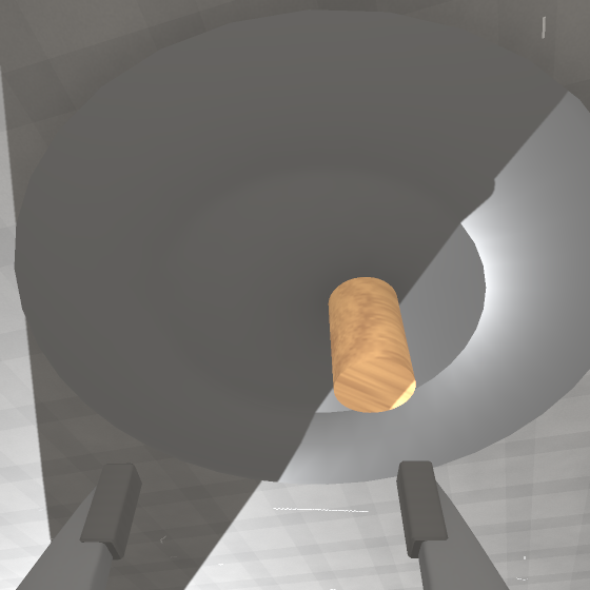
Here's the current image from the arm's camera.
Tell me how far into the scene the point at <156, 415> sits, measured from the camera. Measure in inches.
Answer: 8.9 inches
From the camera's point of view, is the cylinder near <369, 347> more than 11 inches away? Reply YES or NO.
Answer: NO
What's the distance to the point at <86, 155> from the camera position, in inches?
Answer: 5.7 inches
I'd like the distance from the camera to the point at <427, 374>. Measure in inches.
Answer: 8.6 inches
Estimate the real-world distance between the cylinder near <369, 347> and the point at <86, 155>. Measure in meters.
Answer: 0.099 meters
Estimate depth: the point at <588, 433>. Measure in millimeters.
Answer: 254 millimeters
